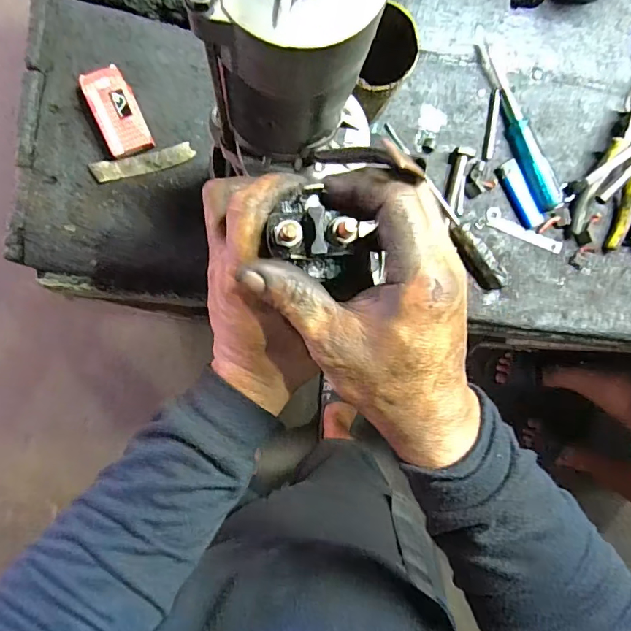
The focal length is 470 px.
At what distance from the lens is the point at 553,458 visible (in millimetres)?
1314

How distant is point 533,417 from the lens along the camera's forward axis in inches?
52.21

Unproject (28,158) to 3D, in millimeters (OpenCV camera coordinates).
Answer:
(-281, -154, 455)

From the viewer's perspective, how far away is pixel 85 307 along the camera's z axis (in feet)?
3.978

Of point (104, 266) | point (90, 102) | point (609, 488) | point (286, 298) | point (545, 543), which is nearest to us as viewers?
point (286, 298)

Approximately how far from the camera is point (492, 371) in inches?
52.12

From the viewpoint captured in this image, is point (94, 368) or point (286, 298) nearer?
point (286, 298)

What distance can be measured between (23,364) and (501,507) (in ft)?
4.065

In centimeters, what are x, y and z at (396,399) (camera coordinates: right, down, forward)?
(4.1, 4.2, 23.5)

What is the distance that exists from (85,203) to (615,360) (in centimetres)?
106.5

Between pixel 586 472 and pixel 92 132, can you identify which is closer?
pixel 92 132

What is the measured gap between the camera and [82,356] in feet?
4.029

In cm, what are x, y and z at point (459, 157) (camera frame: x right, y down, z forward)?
(15.7, -17.2, 50.6)

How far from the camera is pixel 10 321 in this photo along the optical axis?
1.156m

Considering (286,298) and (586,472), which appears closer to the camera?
(286,298)

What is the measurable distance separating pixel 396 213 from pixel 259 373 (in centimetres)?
12.8

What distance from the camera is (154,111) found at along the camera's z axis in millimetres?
480

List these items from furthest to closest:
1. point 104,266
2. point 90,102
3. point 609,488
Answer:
1. point 609,488
2. point 104,266
3. point 90,102

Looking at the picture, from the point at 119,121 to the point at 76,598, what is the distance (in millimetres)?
402

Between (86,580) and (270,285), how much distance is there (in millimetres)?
194

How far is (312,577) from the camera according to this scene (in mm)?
356

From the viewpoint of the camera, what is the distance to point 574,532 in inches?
10.64

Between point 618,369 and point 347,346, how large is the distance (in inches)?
40.13
